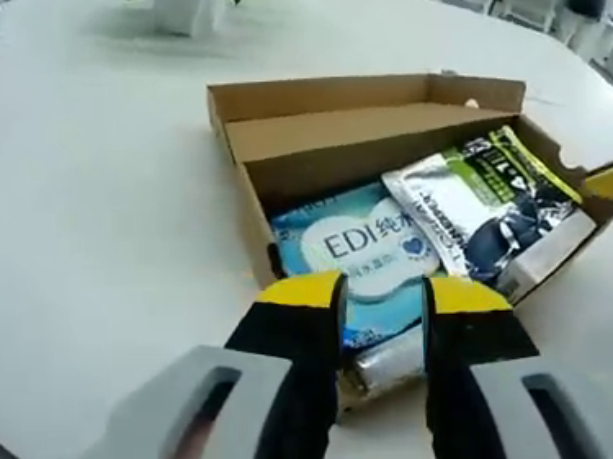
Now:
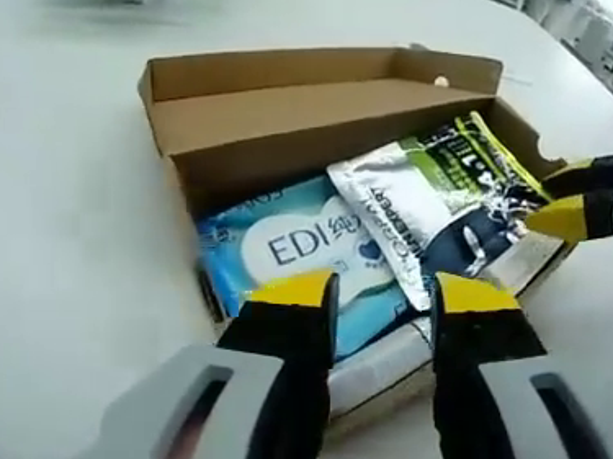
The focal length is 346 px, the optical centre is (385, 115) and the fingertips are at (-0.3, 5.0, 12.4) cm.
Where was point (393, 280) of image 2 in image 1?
[438, 268]
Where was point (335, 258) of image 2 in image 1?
[384, 253]
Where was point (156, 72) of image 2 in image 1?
[217, 97]
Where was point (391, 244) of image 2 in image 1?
[439, 237]
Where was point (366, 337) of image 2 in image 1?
[411, 320]
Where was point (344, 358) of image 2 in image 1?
[382, 341]
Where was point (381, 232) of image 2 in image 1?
[430, 228]
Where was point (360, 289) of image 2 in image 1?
[403, 279]
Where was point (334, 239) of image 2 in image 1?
[381, 237]
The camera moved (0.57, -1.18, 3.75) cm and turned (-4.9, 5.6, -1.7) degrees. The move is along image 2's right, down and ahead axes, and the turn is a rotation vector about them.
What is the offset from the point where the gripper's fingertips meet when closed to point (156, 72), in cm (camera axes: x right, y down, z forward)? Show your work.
Match in image 1: (217, 97)
Lens distortion: too large to triangulate
Estimated depth ≈ 25.7 cm
Right of the camera ≈ -20.5 cm
Down from the camera ≈ -3.9 cm
Offset = (right, down, depth) - fingertips = (-20.5, -3.9, 25.7) - (-0.3, 5.0, 12.4) = (-20.2, -8.9, 13.3) cm
Between the fingers? no
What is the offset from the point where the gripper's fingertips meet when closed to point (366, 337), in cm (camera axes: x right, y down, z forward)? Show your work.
Match in image 1: (411, 320)
Lens distortion: too large to triangulate
Estimated depth ≈ 16.9 cm
Right of the camera ≈ -1.1 cm
Down from the camera ≈ 12.7 cm
Offset = (right, down, depth) - fingertips = (-1.1, 12.7, 16.9) - (-0.3, 5.0, 12.4) = (-0.8, 7.7, 4.5) cm
Between the fingers? no
